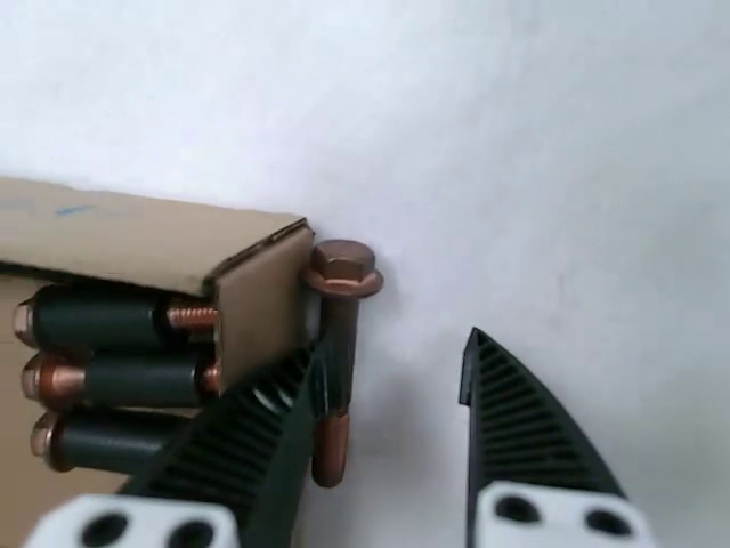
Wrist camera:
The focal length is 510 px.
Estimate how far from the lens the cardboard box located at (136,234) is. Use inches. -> approx. 4.8 inches
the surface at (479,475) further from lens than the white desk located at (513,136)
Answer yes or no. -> no
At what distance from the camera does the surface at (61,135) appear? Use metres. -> approx. 0.154 metres
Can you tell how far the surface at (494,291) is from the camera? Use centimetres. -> approx. 14.0 centimetres
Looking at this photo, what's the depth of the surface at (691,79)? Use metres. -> approx. 0.119 metres
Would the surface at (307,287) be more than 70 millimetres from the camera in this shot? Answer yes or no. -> yes
